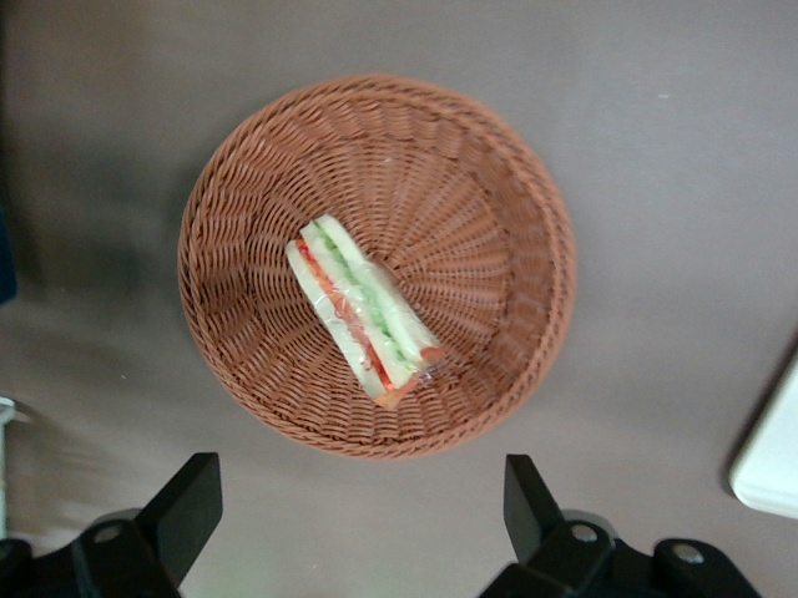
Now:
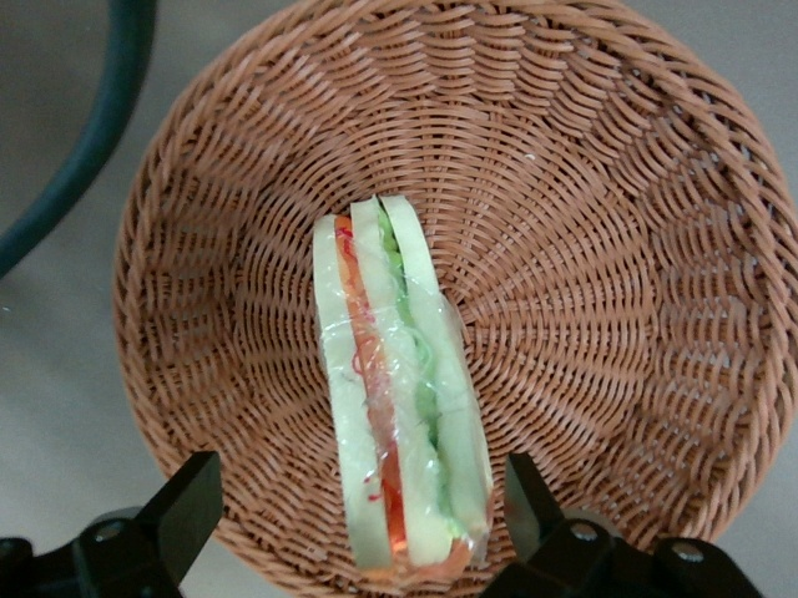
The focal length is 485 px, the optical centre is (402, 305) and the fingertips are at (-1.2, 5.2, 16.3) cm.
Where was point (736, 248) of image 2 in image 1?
[535, 220]
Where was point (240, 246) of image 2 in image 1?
[247, 279]
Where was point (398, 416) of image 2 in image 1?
[365, 329]
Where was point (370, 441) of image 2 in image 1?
[357, 345]
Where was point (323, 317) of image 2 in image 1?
[311, 297]
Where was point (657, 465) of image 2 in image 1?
[514, 345]
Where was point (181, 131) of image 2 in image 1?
[203, 202]
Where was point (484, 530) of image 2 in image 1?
[421, 361]
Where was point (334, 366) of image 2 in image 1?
[327, 320]
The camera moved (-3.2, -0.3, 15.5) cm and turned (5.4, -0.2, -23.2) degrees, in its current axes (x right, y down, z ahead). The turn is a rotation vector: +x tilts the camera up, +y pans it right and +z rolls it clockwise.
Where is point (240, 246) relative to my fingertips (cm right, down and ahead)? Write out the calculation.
Same point in image 1: (247, 279)
Lens distortion: small
Without the rotation = (247, 279) rotated by (-5.4, 0.2, 23.2) degrees = (263, 265)
Disparity in x = 263 - 240 = 23 px
Pixels from centre = 263 - 402 = -139 px
Depth = (focal length * move right - pixels from centre * move ahead) / disparity = (485 * (-3.2) - (-139) * 15.5) / 23 = (-1552 - (-2154.5)) / 23 = 602.5 / 23 = 26.2 cm
Right of the camera = (x - centre x) * depth / focal length = (240 - 402) * 26.2 / 485 = -8.8 cm
Down from the camera = (y - centre y) * depth / focal length = (246 - 305) * 26.2 / 485 = -3.2 cm
From the fingertips = (right, down, depth) - fingertips = (-8.8, -3.2, 26.2) - (-1.2, 5.2, 16.3) = (-7.6, -8.4, 9.9) cm
If I closed now, would that point be between the fingertips? no
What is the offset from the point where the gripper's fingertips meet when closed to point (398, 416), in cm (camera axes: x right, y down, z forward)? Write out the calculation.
Same point in image 1: (365, 329)
Lens distortion: small
Without the rotation = (365, 329) rotated by (-5.4, 0.2, 23.2) degrees = (351, 358)
Disparity in y = 358 - 416 = -58 px
Pixels from centre = 358 - 305 = 53 px
Depth = (focal length * move down - pixels from centre * move ahead) / disparity = (485 * (-0.3) - 53 * 15.5) / (-58) = (-145.5 - 821.5) / (-58) = -967 / (-58) = 16.7 cm
Right of the camera = (x - centre x) * depth / focal length = (398 - 402) * 16.7 / 485 = -0.1 cm
Down from the camera = (y - centre y) * depth / focal length = (416 - 305) * 16.7 / 485 = 3.8 cm
From the fingertips = (right, down, depth) - fingertips = (-0.1, 3.8, 16.7) - (-1.2, 5.2, 16.3) = (1.1, -1.4, 0.4) cm
If I closed now, would that point be between the fingertips? maybe
